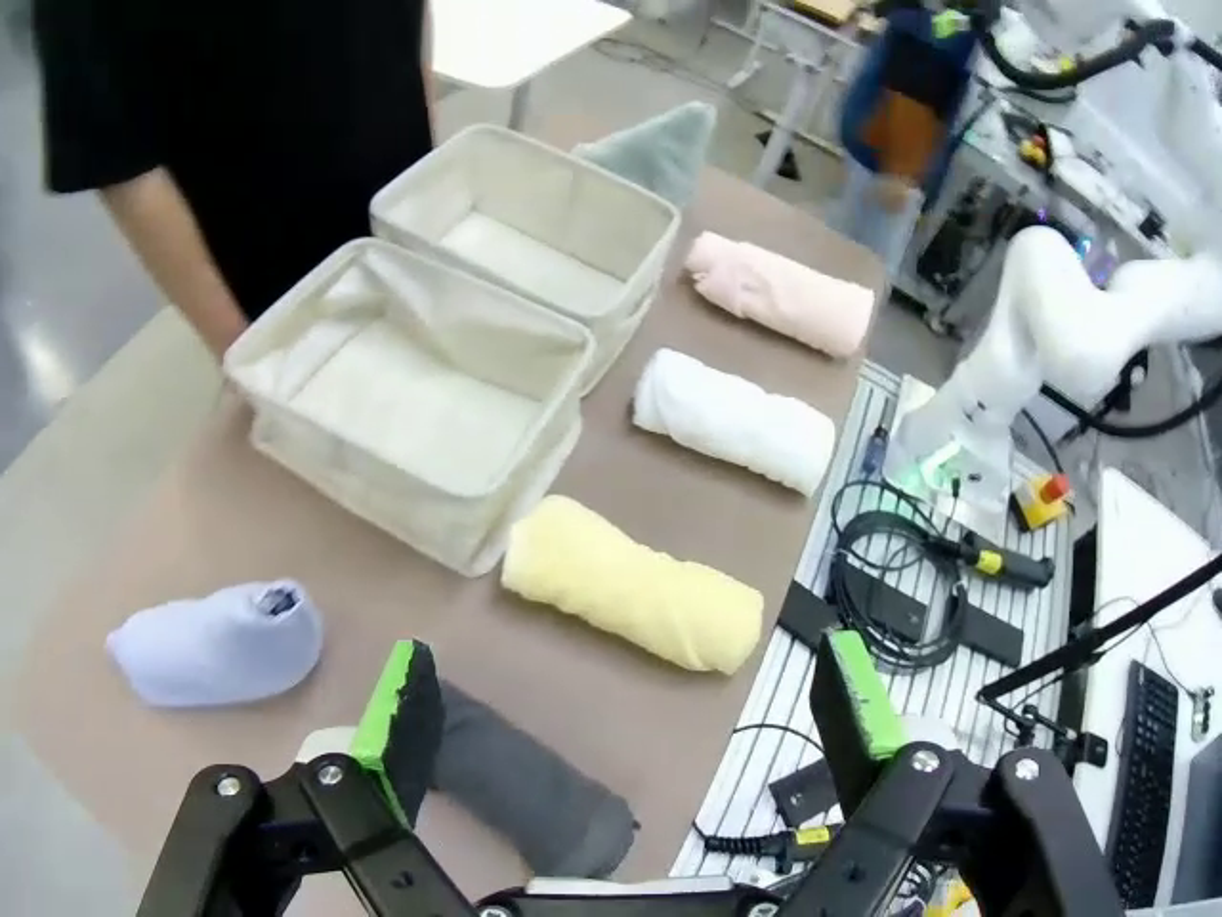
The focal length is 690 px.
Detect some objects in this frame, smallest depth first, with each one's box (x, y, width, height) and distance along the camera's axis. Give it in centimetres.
light blue rolled cloth: [105, 581, 218, 126], 39.7 cm
dark gray rolled towel: [433, 680, 205, 199], 45.4 cm
yellow rolled towel: [502, 495, 262, 179], 56.8 cm
black keyboard: [1107, 661, 71, 248], 63.9 cm
white rolled towel: [634, 350, 202, 147], 68.4 cm
white fabric basket: [225, 239, 369, 338], 69.3 cm
pink rolled towel: [685, 231, 189, 126], 81.7 cm
white fabric basket: [370, 126, 310, 266], 82.9 cm
pale green cloth: [573, 101, 143, 107], 85.3 cm

